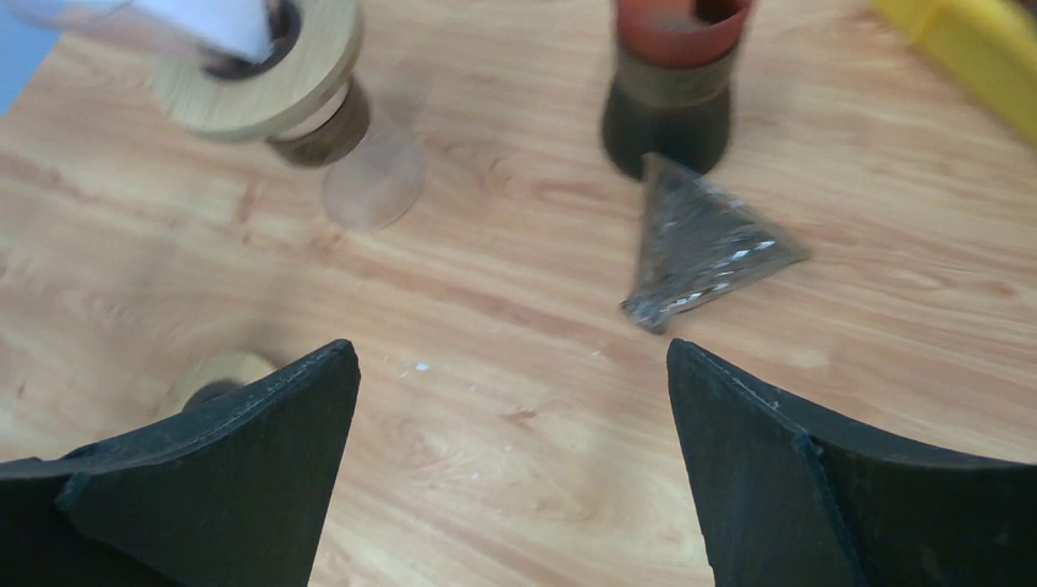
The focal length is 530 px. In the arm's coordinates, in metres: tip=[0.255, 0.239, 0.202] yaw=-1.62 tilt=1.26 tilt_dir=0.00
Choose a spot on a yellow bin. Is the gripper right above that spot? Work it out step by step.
Yellow bin: pixel (977, 33)
Going straight down, the gripper lands at: (561, 430)
Offset right in the image ≈ 0.265 m
Offset up in the image ≈ 0.219 m
Image right, in the arm's axes = (cos(yaw), sin(yaw)) = (cos(-1.62), sin(-1.62)) = (-0.049, -0.999)
Image up, in the arm's axes = (-sin(yaw), cos(yaw)) = (0.999, -0.049)
Move = offset right × image right + offset up × image up = 0.265 × (-0.049, -0.999) + 0.219 × (0.999, -0.049) = (0.206, -0.275) m
Target = tip + move = (0.255, 0.239) + (0.206, -0.275) = (0.461, -0.036) m
Length of the move = √(0.206² + (-0.275)²) = 0.344 m
Lined up (within 0.02 m)? 0.344 ≥ 0.02, so no
